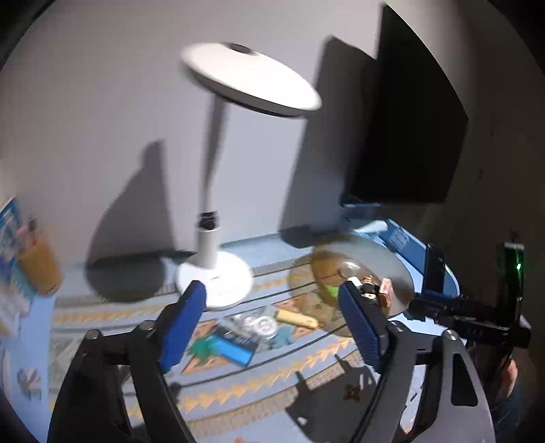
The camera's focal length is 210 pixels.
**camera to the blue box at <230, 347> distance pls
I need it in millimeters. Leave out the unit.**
296

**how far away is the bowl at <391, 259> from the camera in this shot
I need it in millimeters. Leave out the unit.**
494

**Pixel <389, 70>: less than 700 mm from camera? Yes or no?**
yes

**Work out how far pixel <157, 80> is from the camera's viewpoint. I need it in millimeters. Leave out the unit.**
252

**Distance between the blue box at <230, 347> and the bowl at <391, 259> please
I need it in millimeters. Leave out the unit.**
454

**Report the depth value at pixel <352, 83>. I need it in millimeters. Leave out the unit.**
408

